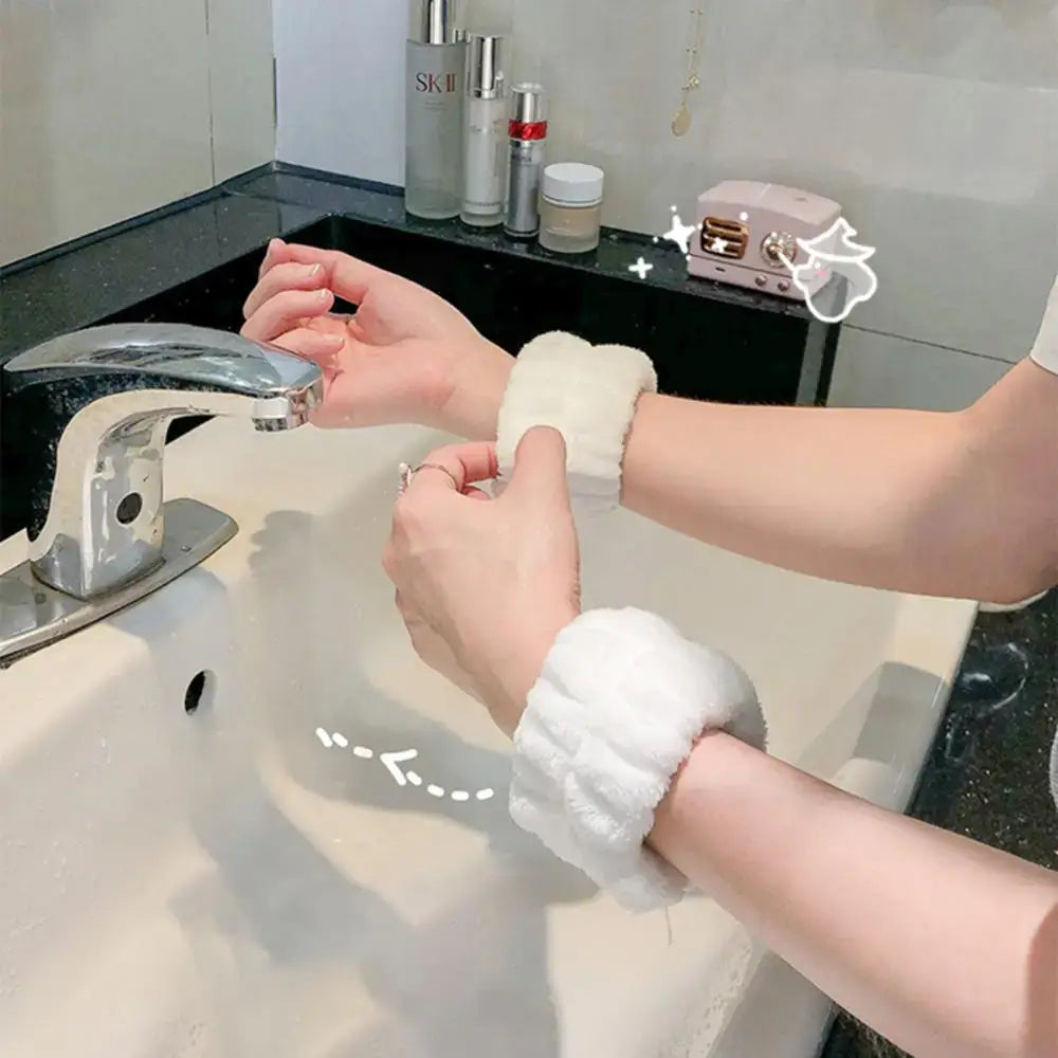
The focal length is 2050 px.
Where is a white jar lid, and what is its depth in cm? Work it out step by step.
Pixel: (573, 183)
Edge pixels: (544, 182), (602, 185)
Span in the image = √((602 - 544)² + (185 - 182)²) = 58 px
Actual span ≈ 4.6 cm
Distance = focal length · actual span / span in the image = 2050 · 4.6 / 58 = 162.6 cm
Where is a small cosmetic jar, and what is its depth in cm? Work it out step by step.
Pixel: (570, 207)
Edge pixels: (567, 253), (575, 162)
Span in the image = √((575 - 567)² + (253 - 162)²) = 91 px
Actual span ≈ 7.2 cm
Distance = focal length · actual span / span in the image = 2050 · 7.2 / 91 = 162.2 cm
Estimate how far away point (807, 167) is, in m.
1.585
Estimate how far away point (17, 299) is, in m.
1.490
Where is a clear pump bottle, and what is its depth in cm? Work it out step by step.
Pixel: (486, 134)
Edge pixels: (484, 225), (486, 35)
Span in the image = √((486 - 484)² + (225 - 35)²) = 190 px
Actual span ≈ 15.2 cm
Distance = focal length · actual span / span in the image = 2050 · 15.2 / 190 = 164.0 cm
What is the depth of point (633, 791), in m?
1.071
